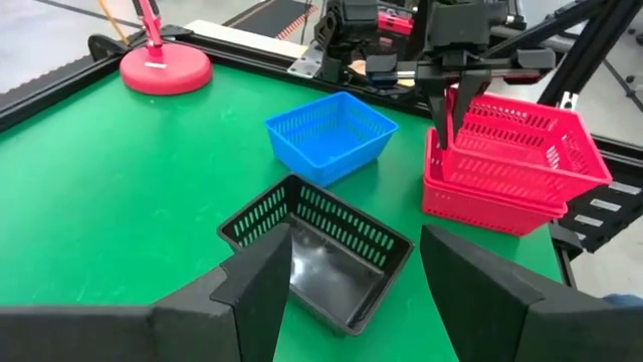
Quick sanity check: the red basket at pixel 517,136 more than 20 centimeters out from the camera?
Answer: Yes
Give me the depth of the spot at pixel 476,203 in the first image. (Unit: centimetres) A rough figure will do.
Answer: I'd say 37 centimeters.
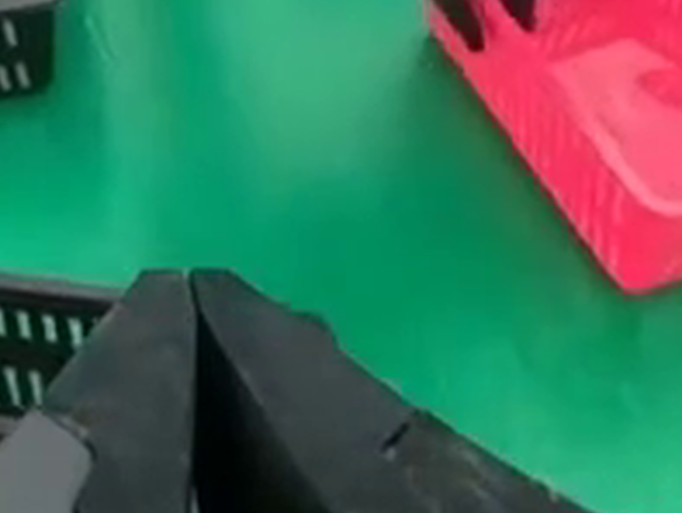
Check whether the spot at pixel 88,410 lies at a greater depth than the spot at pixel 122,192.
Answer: No
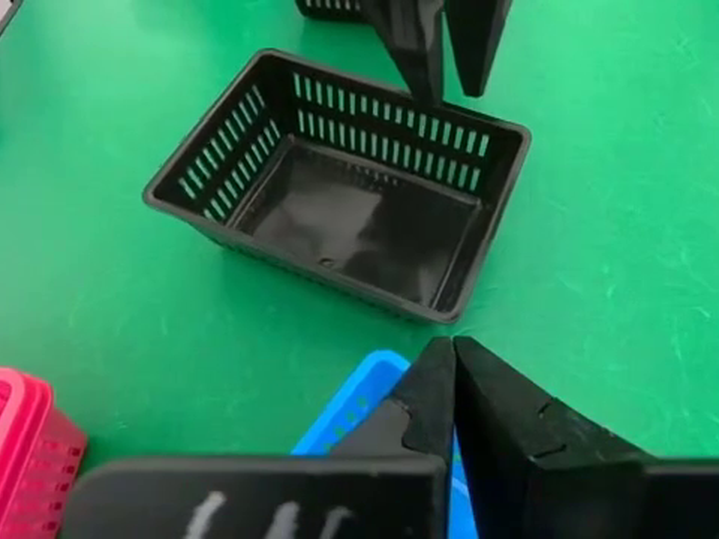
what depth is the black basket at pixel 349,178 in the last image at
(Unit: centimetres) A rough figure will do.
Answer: 28 centimeters, roughly.
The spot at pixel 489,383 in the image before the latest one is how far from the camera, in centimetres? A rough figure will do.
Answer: Close to 31 centimeters.
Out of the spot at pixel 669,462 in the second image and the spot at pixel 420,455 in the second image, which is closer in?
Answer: The spot at pixel 420,455 in the second image is closer to the camera.
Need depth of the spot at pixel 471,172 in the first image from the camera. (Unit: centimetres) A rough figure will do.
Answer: Around 35 centimeters.
